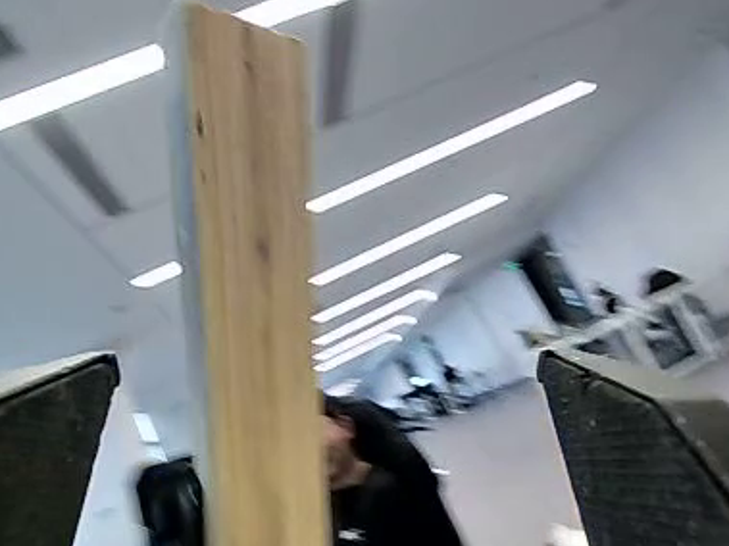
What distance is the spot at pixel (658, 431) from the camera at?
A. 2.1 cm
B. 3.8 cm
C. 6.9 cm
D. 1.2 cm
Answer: C. 6.9 cm
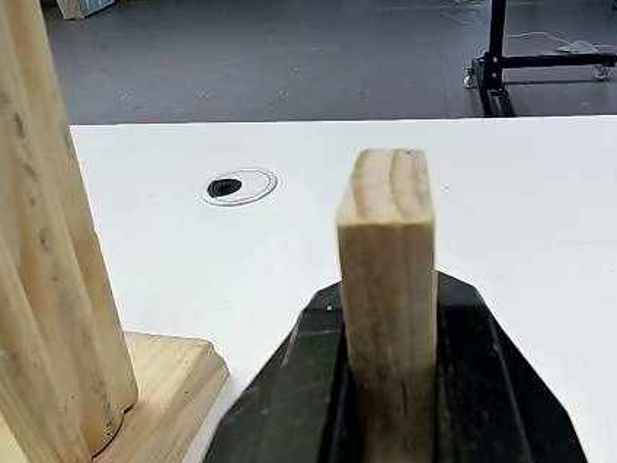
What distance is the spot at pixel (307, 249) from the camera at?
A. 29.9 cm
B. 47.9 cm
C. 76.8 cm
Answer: A. 29.9 cm
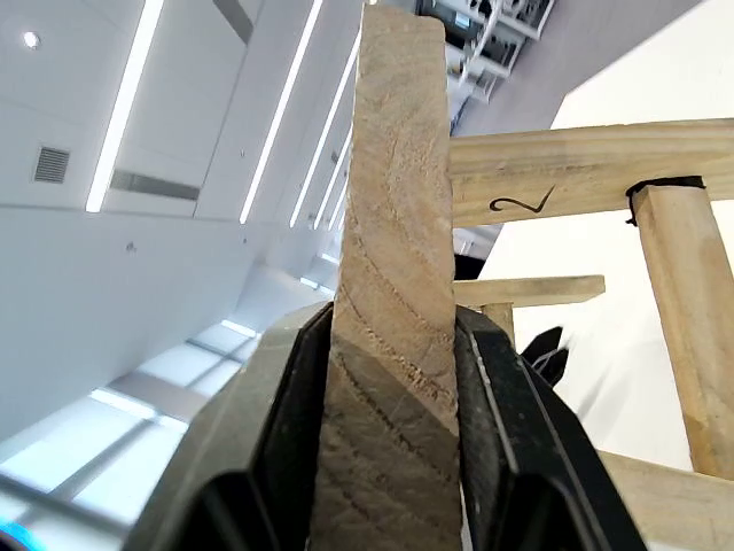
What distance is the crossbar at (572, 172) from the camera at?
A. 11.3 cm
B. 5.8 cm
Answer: A. 11.3 cm
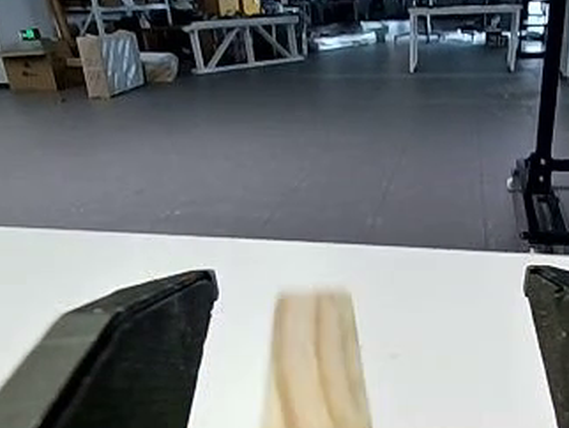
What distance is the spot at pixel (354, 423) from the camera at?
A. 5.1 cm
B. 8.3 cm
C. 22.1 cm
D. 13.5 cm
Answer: B. 8.3 cm
